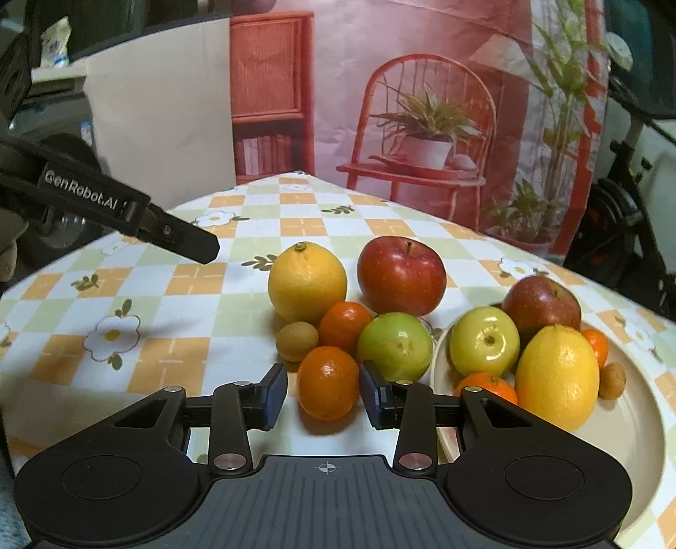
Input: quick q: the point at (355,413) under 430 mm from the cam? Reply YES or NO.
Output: YES.
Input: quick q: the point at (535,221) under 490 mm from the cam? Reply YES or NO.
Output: NO.
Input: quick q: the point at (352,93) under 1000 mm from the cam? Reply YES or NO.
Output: YES.
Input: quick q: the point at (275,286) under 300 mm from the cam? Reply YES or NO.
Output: YES.
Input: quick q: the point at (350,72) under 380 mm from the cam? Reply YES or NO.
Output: NO.
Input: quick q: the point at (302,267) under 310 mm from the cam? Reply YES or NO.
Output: YES.
